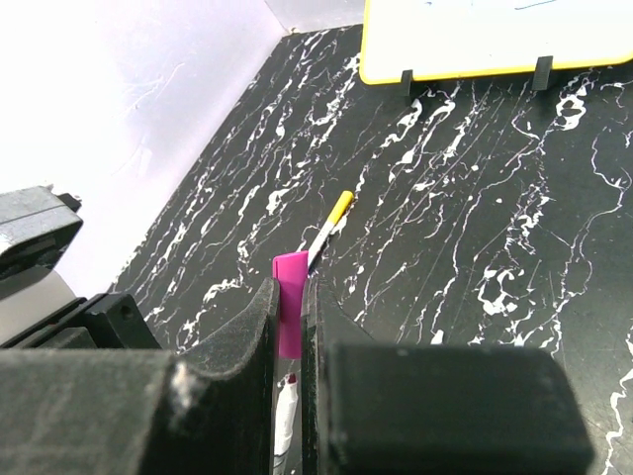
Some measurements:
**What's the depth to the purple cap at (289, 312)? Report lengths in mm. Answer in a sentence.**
From the lens, the purple cap at (289, 312) is about 142 mm away.

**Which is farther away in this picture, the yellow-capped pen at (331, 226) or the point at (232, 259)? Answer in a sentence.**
Checking the yellow-capped pen at (331, 226) against the point at (232, 259), the farther from the camera turns out to be the point at (232, 259).

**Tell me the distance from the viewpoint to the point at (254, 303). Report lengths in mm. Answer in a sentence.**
The estimated depth of the point at (254, 303) from the camera is 111 mm.

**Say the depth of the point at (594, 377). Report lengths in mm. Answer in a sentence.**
The depth of the point at (594, 377) is 257 mm.

